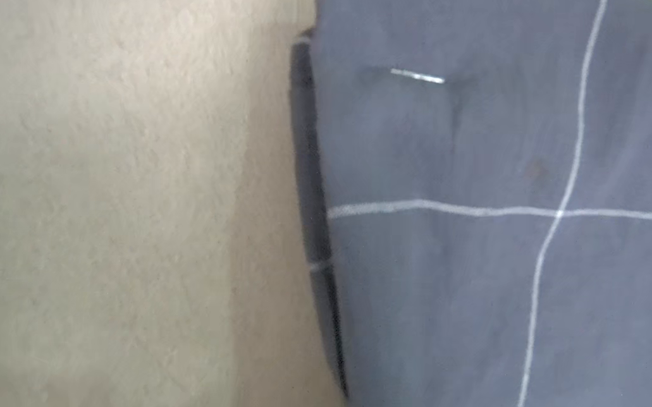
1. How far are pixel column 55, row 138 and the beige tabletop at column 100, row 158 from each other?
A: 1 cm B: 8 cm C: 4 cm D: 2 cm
A: 1 cm
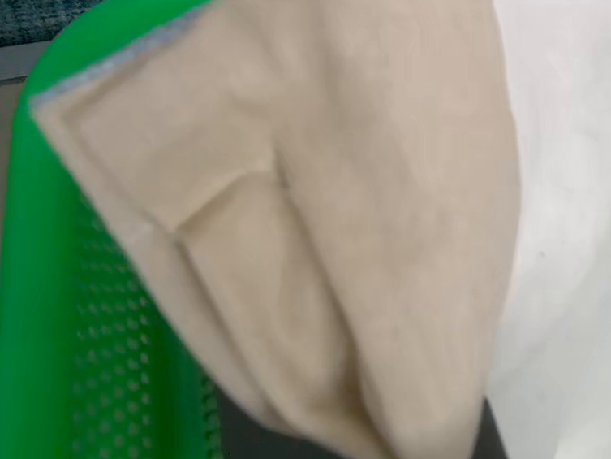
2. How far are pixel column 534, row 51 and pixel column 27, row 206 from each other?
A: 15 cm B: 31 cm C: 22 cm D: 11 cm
A: 15 cm
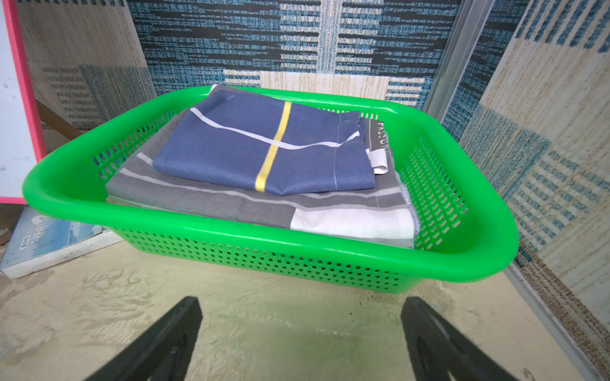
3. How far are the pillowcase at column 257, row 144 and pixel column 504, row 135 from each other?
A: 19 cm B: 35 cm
B: 35 cm
